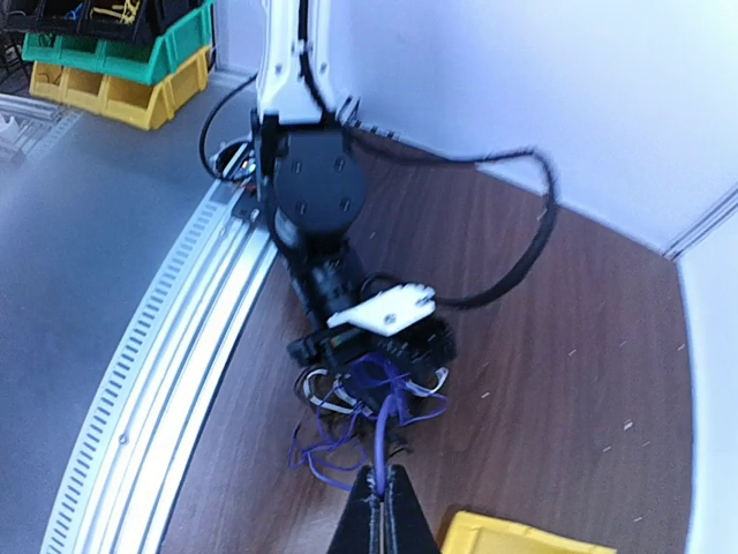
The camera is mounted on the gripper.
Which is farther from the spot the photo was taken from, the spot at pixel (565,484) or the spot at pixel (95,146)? The spot at pixel (95,146).
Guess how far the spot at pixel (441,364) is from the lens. About 23 cm.
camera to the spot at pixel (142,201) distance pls About 47 cm.
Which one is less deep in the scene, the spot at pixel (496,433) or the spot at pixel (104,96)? The spot at pixel (496,433).
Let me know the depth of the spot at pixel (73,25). About 37 cm.
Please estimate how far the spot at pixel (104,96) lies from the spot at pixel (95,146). About 8 cm.
